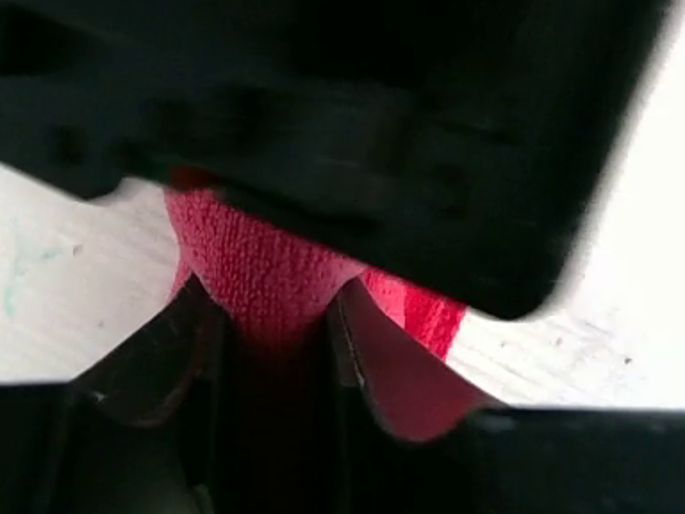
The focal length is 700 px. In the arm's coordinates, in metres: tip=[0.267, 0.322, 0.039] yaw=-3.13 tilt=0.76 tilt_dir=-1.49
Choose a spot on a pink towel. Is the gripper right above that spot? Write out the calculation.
Pink towel: at (273, 279)
Where the gripper would land: (278, 268)
Error right in the image ≈ 0.002 m
Error up in the image ≈ 0.008 m
Image right, in the arm's axes = (cos(yaw), sin(yaw)) = (cos(-3.13), sin(-3.13)) = (-1.000, -0.012)
Image up, in the arm's axes = (-sin(yaw), cos(yaw)) = (0.012, -1.000)
Move = error right × image right + error up × image up = 0.002 × (-1.000, -0.012) + 0.008 × (0.012, -1.000) = (-0.002, -0.008) m
Goal = tip + move = (0.267, 0.322) + (-0.002, -0.008) = (0.265, 0.314) m
Length of the move = √((-0.002)² + (-0.008)²) = 0.008 m
Lined up (within 0.02 m)? 0.008 < 0.02, so yes
